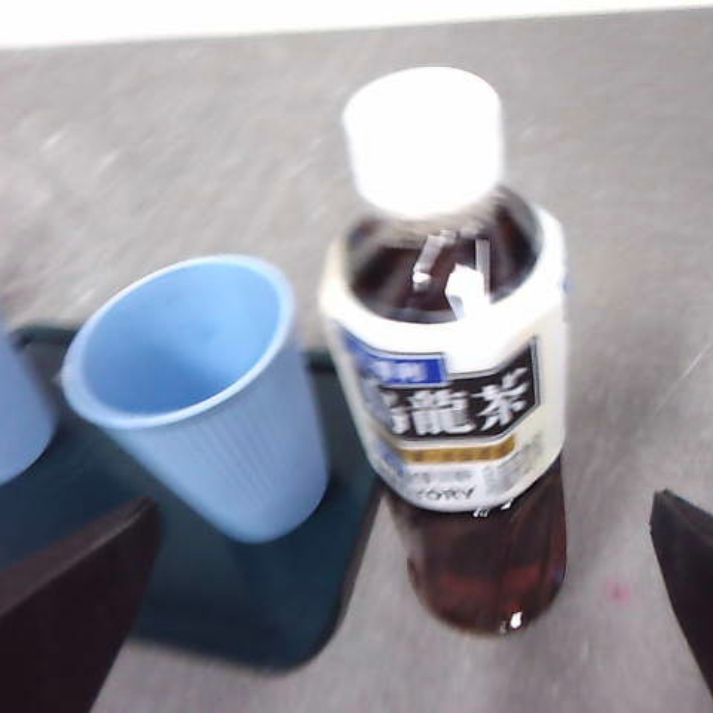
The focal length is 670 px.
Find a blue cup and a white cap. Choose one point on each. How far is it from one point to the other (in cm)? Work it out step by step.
Blue cup: at (186, 367), depth: about 29.4 cm
White cap: at (424, 125), depth: about 14.0 cm
Gap across the image: about 11.3 cm
Depth gap = 29.4 - 14.0 = 15.4 cm
Total distance = sqrt(gap across the image^2 + depth gap^2) = sqrt(11.3^2 + 15.4^2) = 19.1 cm
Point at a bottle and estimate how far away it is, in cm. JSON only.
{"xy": [443, 285], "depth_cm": 15.0}
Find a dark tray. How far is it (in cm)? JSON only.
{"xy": [259, 605], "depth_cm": 27.8}
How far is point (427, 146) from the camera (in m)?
0.141
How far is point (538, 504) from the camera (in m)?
0.212
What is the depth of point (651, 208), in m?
0.414
